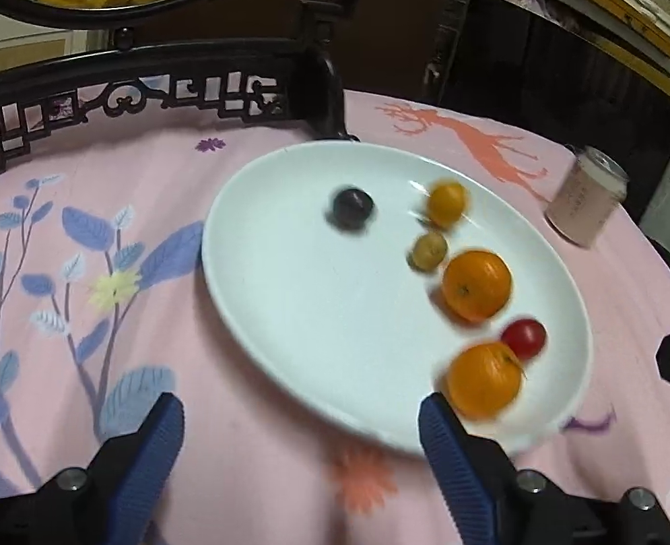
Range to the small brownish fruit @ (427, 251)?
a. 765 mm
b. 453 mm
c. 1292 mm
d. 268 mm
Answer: d. 268 mm
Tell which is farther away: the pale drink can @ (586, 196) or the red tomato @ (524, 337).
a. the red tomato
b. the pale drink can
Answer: b. the pale drink can
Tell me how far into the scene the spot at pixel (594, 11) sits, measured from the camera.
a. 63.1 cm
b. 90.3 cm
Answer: b. 90.3 cm
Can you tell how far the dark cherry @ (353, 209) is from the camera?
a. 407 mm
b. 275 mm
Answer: b. 275 mm
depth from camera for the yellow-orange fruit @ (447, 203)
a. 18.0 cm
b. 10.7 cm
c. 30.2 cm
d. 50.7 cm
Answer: c. 30.2 cm
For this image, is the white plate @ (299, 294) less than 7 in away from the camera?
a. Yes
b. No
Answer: b. No
